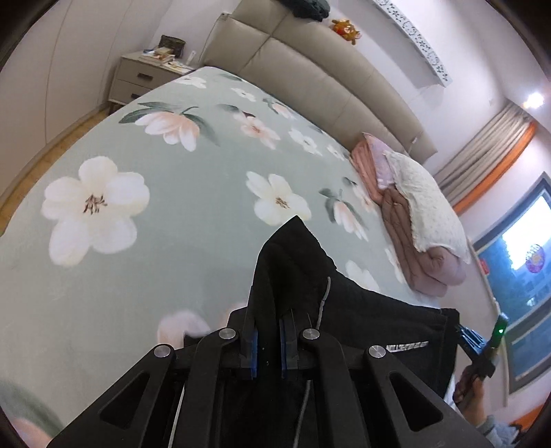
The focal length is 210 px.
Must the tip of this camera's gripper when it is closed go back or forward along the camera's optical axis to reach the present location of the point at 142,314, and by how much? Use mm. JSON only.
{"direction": "forward", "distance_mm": 62}

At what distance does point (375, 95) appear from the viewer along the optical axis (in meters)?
1.099

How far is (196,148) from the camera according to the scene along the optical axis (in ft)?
1.342

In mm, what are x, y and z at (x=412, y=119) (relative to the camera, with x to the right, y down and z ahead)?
(1099, -895, 1202)

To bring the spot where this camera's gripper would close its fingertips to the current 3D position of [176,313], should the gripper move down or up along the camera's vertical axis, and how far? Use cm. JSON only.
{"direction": "down", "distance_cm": 5.9}

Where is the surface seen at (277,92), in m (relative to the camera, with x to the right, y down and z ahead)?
(0.037, -0.855, 1.076)

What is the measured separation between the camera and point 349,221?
0.673m

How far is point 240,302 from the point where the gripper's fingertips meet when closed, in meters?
0.167

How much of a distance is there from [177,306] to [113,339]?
92 millimetres

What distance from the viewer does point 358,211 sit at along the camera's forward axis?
791mm

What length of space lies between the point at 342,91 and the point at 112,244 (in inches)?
56.30

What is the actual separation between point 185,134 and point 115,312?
39.2 cm

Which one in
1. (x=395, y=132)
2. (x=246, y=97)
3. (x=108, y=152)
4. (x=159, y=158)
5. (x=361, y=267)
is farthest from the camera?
(x=395, y=132)

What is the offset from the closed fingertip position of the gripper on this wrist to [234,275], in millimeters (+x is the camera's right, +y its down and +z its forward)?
(-54, 25, 171)

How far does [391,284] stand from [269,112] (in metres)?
0.866

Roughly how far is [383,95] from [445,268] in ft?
3.884

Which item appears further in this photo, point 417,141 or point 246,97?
point 417,141

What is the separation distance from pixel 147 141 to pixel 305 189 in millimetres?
433

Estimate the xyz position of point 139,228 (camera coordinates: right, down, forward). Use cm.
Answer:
(-17.6, -0.8, 24.6)

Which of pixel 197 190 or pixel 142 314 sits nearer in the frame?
pixel 142 314

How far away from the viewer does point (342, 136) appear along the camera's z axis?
51.45 inches

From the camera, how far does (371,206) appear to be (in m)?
0.969

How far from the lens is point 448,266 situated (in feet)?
2.260

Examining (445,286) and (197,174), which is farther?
(445,286)

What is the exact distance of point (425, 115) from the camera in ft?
4.157

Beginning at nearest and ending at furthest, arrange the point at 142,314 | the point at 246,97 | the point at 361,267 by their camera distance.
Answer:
1. the point at 142,314
2. the point at 361,267
3. the point at 246,97

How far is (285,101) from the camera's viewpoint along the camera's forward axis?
1122 mm
